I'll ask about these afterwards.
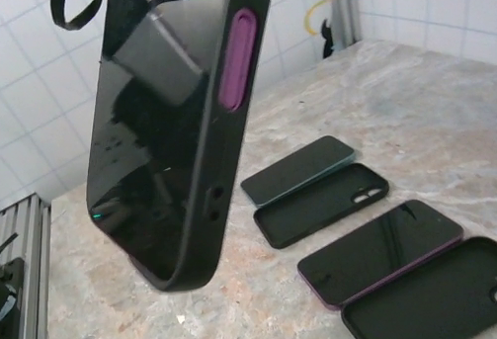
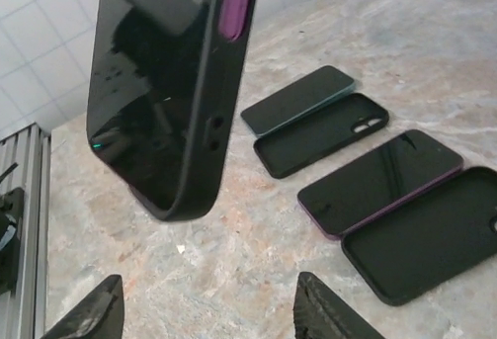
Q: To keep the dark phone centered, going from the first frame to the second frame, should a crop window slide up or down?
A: up
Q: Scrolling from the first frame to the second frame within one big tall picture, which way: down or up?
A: down
